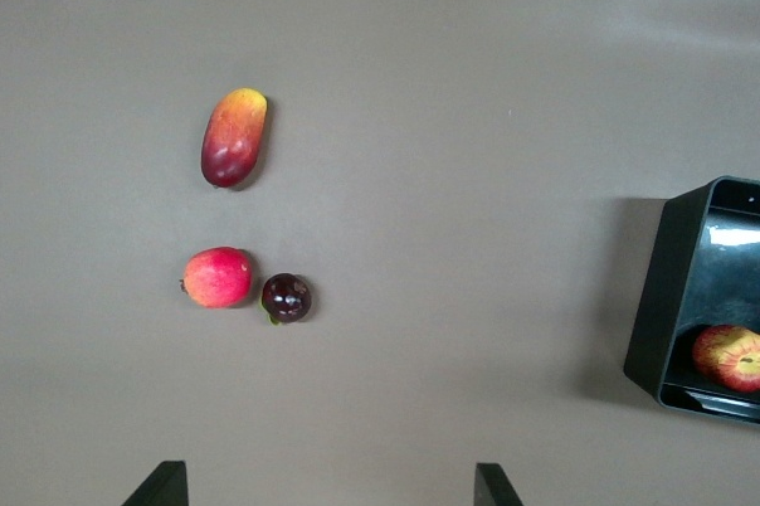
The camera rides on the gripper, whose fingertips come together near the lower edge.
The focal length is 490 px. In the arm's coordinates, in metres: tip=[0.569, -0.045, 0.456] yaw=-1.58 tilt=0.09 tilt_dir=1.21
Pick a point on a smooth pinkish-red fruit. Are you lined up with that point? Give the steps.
Smooth pinkish-red fruit: pixel (215, 282)
Going straight down, the gripper lands at: (384, 331)
Error right in the image ≈ -0.193 m
Error up in the image ≈ 0.066 m
Image right, in the arm's axes = (cos(yaw), sin(yaw)) = (cos(-1.58), sin(-1.58)) = (-0.009, -1.000)
Image up, in the arm's axes = (-sin(yaw), cos(yaw)) = (1.000, -0.009)
Move = error right · image right + error up · image up = -0.193 · (-0.009, -1.000) + 0.066 · (1.000, -0.009) = (0.068, 0.192) m
New position = tip + move = (0.569, -0.045) + (0.068, 0.192) = (0.637, 0.147) m
Length of the move = √(0.068² + 0.192²) = 0.204 m
Lined up (within 0.02 m)? 0.204 ≥ 0.02, so no
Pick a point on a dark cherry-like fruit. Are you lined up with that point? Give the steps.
Dark cherry-like fruit: pixel (286, 292)
Going straight down, the gripper lands at: (384, 331)
Error right in the image ≈ -0.113 m
Error up in the image ≈ 0.053 m
Image right, in the arm's axes = (cos(yaw), sin(yaw)) = (cos(-1.58), sin(-1.58)) = (-0.009, -1.000)
Image up, in the arm's axes = (-sin(yaw), cos(yaw)) = (1.000, -0.009)
Move = error right · image right + error up · image up = -0.113 · (-0.009, -1.000) + 0.053 · (1.000, -0.009) = (0.054, 0.113) m
New position = tip + move = (0.569, -0.045) + (0.054, 0.113) = (0.623, 0.068) m
Length of the move = √(0.054² + 0.113²) = 0.125 m
Lined up (within 0.02 m)? 0.125 ≥ 0.02, so no
